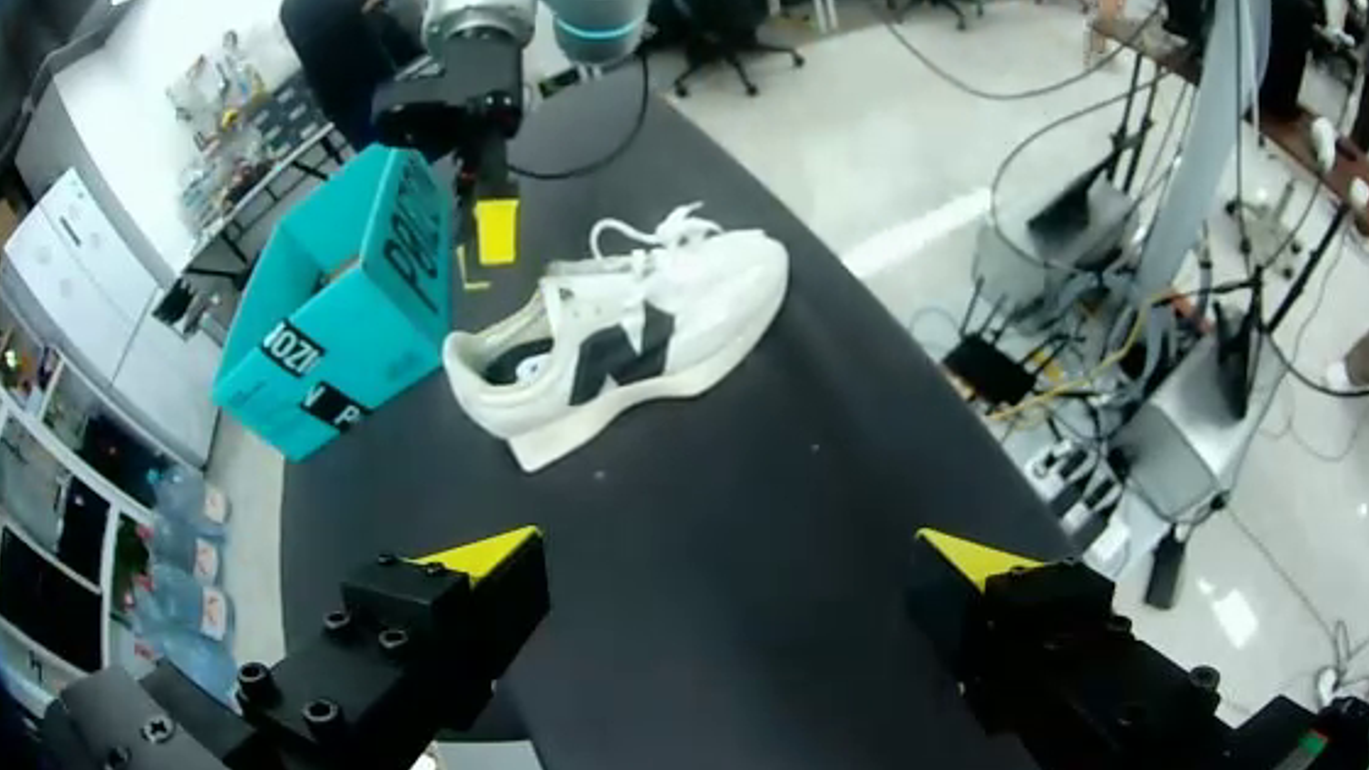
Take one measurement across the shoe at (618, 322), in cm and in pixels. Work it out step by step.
Real span ≈ 13.2 cm
Edge pixels: (572, 261), (675, 397)
Span in pixels = √((675 − 572)² + (397 − 261)²) = 171 px
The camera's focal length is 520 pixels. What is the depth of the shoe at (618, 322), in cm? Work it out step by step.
Distance = focal length × real span / span in pixels = 520 × 13.2 / 171 = 40.1 cm
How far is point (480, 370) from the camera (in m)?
0.37
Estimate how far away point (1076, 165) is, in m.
1.62
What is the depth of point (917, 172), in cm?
173.4
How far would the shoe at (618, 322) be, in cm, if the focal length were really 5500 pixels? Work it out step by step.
Distance = focal length × real span / span in pixels = 5500 × 13.2 / 171 = 424.6 cm
